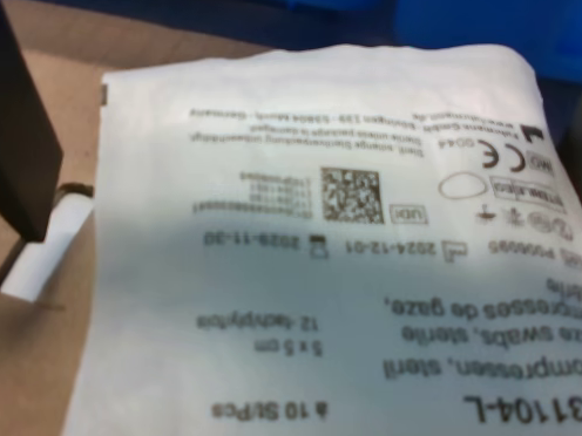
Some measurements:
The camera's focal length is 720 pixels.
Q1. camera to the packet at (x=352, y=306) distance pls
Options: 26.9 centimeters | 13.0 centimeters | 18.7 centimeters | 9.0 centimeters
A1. 9.0 centimeters

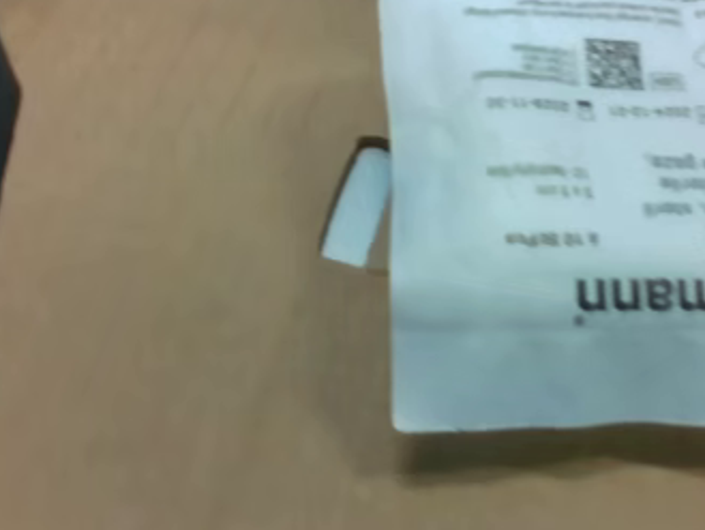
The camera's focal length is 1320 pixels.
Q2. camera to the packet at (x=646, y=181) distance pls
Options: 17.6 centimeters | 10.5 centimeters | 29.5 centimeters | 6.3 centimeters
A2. 17.6 centimeters

